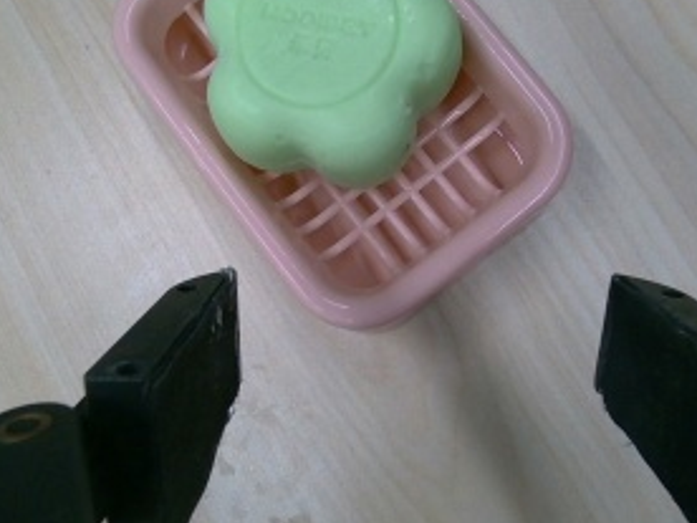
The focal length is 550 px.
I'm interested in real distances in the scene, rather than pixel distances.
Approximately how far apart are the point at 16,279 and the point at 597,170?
194 millimetres

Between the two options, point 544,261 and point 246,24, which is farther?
point 544,261

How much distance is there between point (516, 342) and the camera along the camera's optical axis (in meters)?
0.17

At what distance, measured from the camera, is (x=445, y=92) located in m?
0.14

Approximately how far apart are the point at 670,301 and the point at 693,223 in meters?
0.10

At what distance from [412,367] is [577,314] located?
5.2cm

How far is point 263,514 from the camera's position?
17.1 centimetres

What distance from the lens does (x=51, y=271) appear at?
0.19 m

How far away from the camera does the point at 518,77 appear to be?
0.14 m

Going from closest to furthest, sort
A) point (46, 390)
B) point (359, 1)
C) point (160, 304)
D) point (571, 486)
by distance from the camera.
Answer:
point (160, 304), point (359, 1), point (571, 486), point (46, 390)

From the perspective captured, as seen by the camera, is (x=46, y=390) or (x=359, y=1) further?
(x=46, y=390)

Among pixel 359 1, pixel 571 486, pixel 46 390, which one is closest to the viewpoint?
pixel 359 1

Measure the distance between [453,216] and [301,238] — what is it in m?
0.04

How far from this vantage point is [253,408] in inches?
6.86

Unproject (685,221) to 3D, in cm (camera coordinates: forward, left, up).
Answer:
(16.2, -10.2, 1.2)

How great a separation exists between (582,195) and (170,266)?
0.436 ft

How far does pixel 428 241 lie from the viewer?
0.16m

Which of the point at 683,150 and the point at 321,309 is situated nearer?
the point at 321,309

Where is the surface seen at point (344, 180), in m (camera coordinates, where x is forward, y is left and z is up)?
(0.140, 0.001, 0.020)

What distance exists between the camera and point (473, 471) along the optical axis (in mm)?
163

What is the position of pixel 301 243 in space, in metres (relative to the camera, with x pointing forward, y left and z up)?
(0.149, 0.012, 0.005)

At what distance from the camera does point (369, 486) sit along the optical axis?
16.7cm
